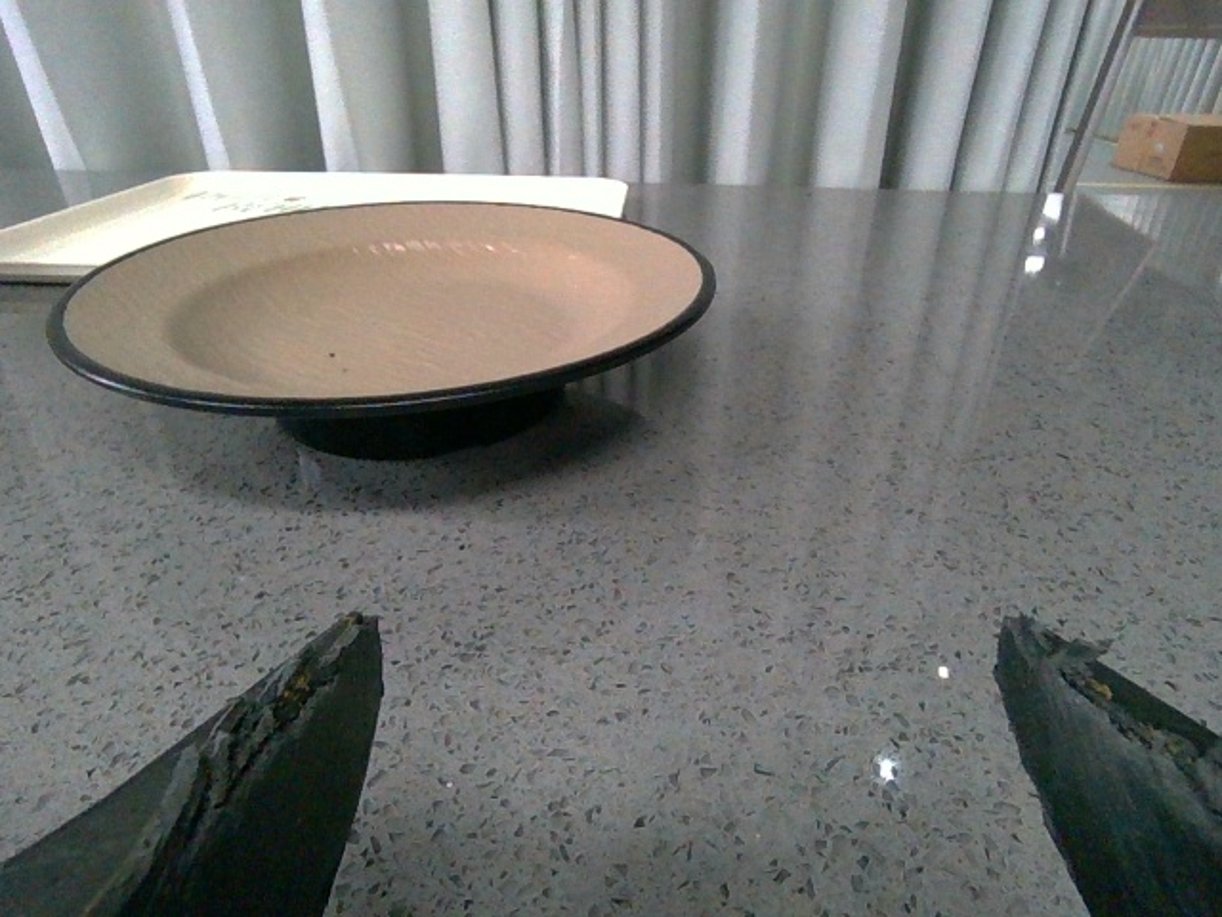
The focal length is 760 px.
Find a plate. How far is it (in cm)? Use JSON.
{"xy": [401, 297], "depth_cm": 33.5}
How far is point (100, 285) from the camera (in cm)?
26.1
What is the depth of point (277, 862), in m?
0.076
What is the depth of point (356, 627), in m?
0.093
